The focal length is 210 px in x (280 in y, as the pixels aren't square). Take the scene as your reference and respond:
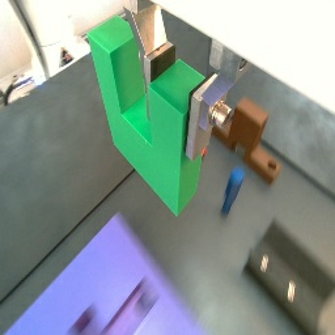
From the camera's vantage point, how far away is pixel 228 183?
36.5cm

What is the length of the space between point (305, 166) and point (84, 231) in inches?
19.35

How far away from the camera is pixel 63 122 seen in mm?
396

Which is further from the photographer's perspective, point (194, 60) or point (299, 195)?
point (194, 60)

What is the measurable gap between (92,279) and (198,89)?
11.50 inches

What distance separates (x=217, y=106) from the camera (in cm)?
11.7

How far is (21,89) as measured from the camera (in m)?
0.567

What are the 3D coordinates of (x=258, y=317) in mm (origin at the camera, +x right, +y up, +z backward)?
(158, -185, -337)

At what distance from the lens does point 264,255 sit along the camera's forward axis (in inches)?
14.82

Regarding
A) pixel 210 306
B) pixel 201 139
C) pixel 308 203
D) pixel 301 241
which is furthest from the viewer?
pixel 308 203

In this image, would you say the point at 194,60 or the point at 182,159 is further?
the point at 194,60

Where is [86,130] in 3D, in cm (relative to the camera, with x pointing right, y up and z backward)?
(-15.7, 6.0, -41.9)

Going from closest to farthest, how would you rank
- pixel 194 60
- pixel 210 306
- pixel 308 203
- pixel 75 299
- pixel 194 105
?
pixel 194 105 < pixel 75 299 < pixel 210 306 < pixel 308 203 < pixel 194 60

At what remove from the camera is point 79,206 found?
417 millimetres

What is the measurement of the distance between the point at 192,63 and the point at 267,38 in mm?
495

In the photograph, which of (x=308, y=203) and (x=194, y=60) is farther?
(x=194, y=60)

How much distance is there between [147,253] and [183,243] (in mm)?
72

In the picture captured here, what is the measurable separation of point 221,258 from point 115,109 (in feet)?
0.966

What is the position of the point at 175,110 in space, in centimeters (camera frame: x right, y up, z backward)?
(0.8, 2.8, -12.9)

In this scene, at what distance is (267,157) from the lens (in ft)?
1.473

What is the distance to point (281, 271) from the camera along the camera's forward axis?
362mm

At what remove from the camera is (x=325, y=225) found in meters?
0.404

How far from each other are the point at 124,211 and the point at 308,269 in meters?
0.346
